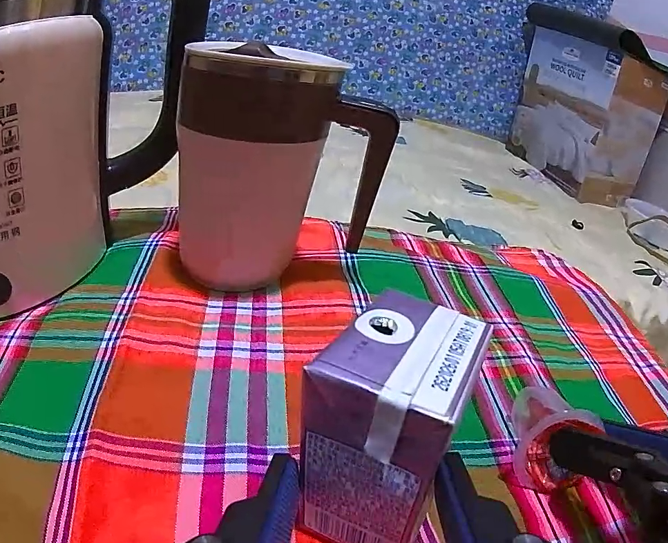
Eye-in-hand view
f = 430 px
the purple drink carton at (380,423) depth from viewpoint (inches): 3.8
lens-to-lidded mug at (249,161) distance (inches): 7.7
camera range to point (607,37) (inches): 33.5
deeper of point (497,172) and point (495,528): point (497,172)
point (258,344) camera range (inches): 8.0
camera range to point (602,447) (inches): 5.1
